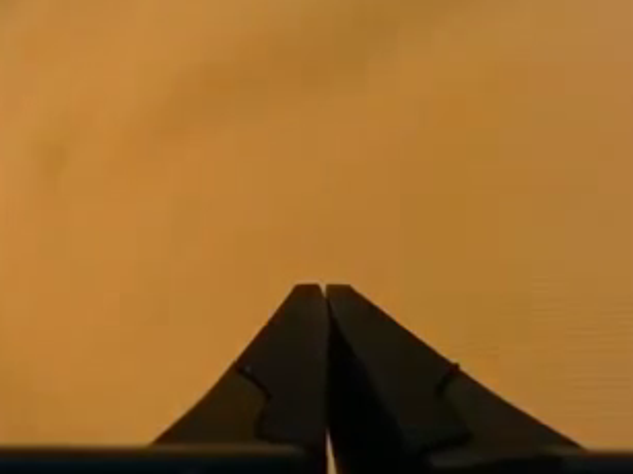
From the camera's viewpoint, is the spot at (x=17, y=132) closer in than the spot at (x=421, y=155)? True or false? false
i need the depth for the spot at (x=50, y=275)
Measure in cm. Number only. 17.5
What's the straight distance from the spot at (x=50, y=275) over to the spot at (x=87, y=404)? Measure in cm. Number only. 3.6
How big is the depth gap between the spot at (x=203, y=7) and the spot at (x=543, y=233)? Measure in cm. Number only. 3.0
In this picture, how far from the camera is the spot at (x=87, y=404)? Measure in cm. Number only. 16.6
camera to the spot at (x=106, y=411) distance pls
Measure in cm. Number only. 16.4
